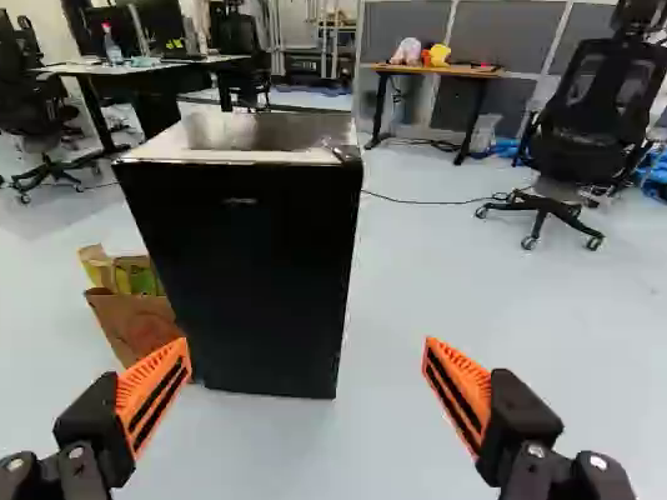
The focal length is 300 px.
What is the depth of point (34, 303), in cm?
137.8
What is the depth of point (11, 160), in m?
2.967
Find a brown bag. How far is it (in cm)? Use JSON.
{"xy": [131, 328], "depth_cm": 100.6}
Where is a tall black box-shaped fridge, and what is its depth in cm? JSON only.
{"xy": [247, 268], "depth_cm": 65.6}
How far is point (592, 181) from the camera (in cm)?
151.5
